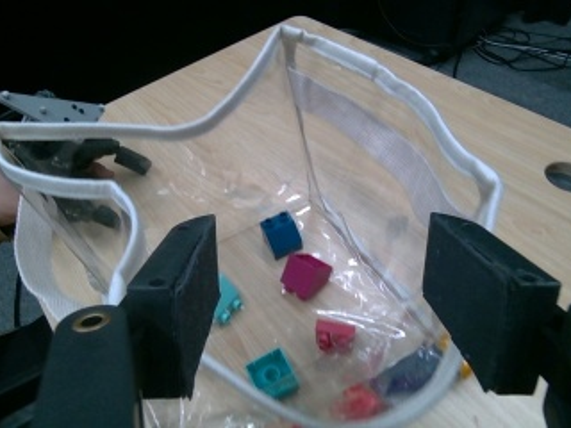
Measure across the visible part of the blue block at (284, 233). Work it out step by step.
Physical size ≈ 3.3 cm
Edges: (267, 242), (297, 227)
Apparent size = √((297 − 267)² + (242 − 227)²) = 34 px
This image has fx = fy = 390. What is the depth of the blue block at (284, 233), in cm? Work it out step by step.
Distance = focal length × physical size ÷ apparent size = 390 × 3.3 ÷ 34 = 37.9 cm
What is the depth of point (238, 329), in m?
0.348
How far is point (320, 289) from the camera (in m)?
0.364
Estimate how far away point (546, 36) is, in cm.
184.7
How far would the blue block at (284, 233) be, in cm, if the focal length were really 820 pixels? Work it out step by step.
Distance = focal length × physical size ÷ apparent size = 820 × 3.3 ÷ 34 = 79.6 cm
